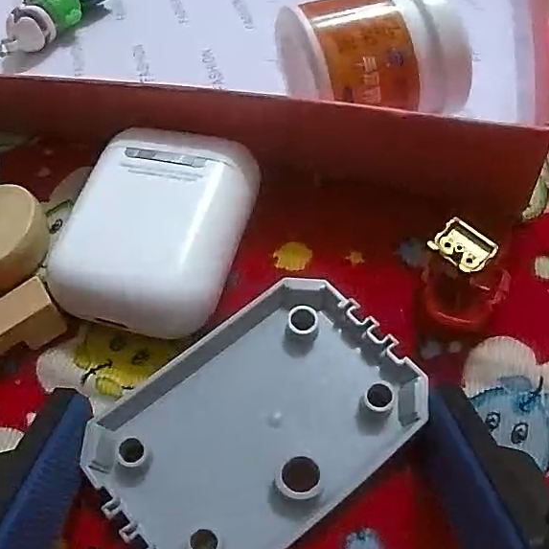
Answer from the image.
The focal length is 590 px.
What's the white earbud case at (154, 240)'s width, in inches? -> 1.6 inches.
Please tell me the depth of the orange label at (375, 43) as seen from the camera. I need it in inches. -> 5.3 inches.
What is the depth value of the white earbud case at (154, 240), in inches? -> 5.1 inches.
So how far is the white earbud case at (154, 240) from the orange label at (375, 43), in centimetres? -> 7.0 centimetres.
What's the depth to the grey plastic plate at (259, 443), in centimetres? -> 11.4 centimetres.
